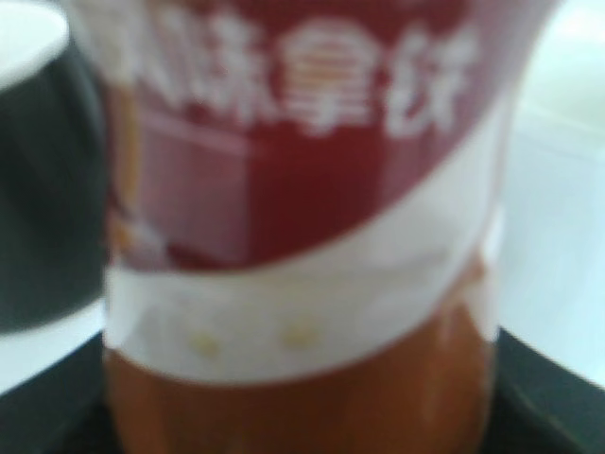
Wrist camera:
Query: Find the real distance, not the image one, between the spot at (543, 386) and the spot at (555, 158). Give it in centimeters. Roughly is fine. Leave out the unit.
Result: 22
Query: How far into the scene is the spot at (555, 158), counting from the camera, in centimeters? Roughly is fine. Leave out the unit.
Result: 25
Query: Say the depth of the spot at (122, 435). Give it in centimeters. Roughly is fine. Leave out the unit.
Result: 7
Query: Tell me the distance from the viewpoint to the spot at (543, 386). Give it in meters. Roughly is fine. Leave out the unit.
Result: 0.07
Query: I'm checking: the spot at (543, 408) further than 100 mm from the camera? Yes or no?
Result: no
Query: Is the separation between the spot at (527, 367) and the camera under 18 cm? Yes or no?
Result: yes
